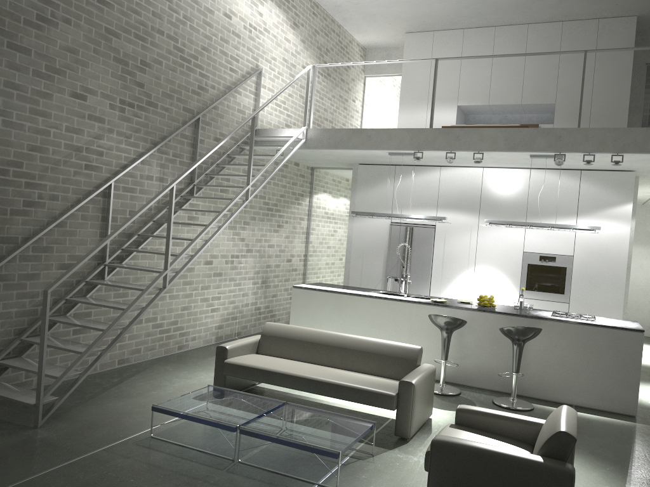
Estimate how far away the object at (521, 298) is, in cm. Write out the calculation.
Opposite edges: (522, 287), (520, 310)
True size ≈ 29.3 cm
Size in the image = √((522 - 520)² + (310 - 287)²) = 23 px
Focal length ≈ 560 px
Depth = focal length × true size / size in the image = 560 × 29.3 / 23 = 713.4 cm
